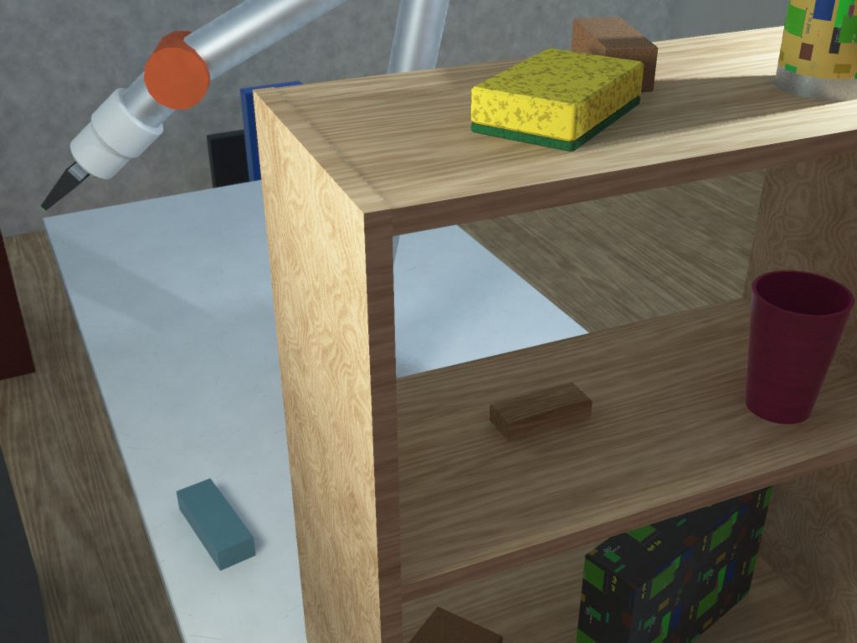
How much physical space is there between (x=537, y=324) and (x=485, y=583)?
1.938ft

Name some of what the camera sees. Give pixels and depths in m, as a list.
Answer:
- box [672, 573]: 0.867 m
- cup [792, 342]: 0.769 m

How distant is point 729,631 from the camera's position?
982 millimetres

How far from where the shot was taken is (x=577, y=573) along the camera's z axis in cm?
105.2

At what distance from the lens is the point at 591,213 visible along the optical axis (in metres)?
4.136

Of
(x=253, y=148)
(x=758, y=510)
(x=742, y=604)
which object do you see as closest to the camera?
(x=758, y=510)

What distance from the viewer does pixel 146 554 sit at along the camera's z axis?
2.368 metres

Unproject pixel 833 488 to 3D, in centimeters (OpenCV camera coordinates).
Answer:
(39.6, 16.4, 94.3)

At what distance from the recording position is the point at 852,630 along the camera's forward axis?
0.958 metres

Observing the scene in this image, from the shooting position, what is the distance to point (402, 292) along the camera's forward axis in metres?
1.642

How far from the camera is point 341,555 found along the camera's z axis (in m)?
0.746

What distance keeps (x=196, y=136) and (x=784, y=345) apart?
3661mm

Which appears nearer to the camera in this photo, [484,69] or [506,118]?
[506,118]

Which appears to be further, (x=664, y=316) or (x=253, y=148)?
(x=253, y=148)

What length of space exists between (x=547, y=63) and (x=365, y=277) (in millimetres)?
227

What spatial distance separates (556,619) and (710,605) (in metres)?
0.154

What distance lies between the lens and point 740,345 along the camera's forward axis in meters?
0.928

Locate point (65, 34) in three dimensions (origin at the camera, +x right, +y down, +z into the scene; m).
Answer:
(-1.396, -1.103, 3.701)
